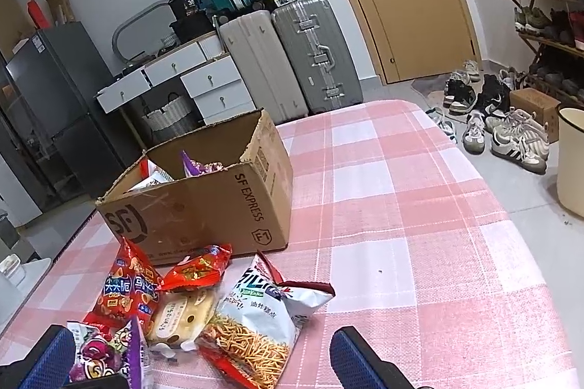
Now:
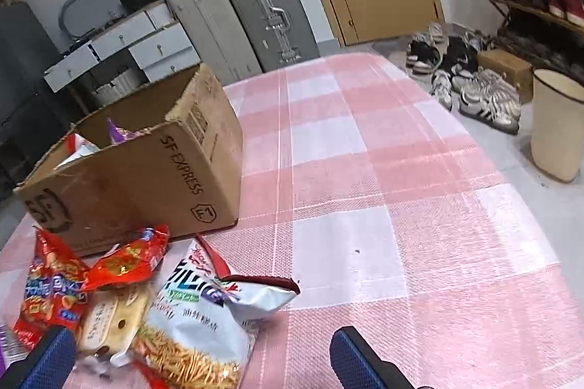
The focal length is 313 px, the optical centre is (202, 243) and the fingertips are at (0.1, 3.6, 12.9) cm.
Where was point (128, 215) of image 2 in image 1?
[199, 234]
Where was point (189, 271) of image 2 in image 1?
[255, 275]
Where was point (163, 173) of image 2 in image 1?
[232, 202]
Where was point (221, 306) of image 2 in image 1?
[279, 300]
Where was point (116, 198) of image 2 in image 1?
[190, 219]
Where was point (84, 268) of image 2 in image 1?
[157, 274]
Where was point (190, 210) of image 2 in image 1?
[251, 234]
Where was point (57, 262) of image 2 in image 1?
[139, 265]
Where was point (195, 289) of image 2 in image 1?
[261, 288]
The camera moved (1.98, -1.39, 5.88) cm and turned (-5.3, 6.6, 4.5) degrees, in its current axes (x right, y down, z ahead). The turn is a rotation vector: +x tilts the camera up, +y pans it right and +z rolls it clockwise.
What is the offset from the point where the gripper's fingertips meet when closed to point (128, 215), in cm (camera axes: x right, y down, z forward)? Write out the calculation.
Same point in image 1: (199, 234)
Lens distortion: small
With the camera's turn undone = (199, 234) rotated by (5.3, -6.6, -4.5) degrees = (161, 206)
Parallax in x = 161 - 128 = 33 px
Pixels from centre = 161 - 202 = -41 px
Depth = (focal length * move right - pixels from centre * move ahead) / parallax = (313 * 1.98 - (-41) * 5.88) / 33 = (619.74 - (-241.08)) / 33 = 860.82 / 33 = 26.1 cm
Right of the camera = (x - centre x) * depth / focal length = (128 - 202) * 26.1 / 313 = -6.2 cm
Down from the camera = (y - centre y) * depth / focal length = (215 - 243) * 26.1 / 313 = -2.3 cm
From the fingertips = (right, down, depth) - fingertips = (-6.2, -2.3, 26.1) - (0.1, 3.6, 12.9) = (-6.3, -5.9, 13.2) cm
Between the fingers? no
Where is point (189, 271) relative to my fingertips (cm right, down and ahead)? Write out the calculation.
Same point in image 1: (255, 275)
Lens distortion: small
With the camera's turn undone = (255, 275) rotated by (5.3, -6.6, -4.5) degrees = (219, 243)
Parallax in x = 219 - 189 = 30 px
Pixels from centre = 219 - 202 = 17 px
Depth = (focal length * move right - pixels from centre * move ahead) / parallax = (313 * 1.98 - 17 * 5.88) / 30 = (619.74 - 99.96) / 30 = 519.78 / 30 = 17.3 cm
Right of the camera = (x - centre x) * depth / focal length = (189 - 202) * 17.3 / 313 = -0.7 cm
Down from the camera = (y - centre y) * depth / focal length = (271 - 243) * 17.3 / 313 = 1.5 cm
From the fingertips = (right, down, depth) - fingertips = (-0.7, 1.5, 17.3) - (0.1, 3.6, 12.9) = (-0.8, -2.1, 4.4) cm
Between the fingers? no
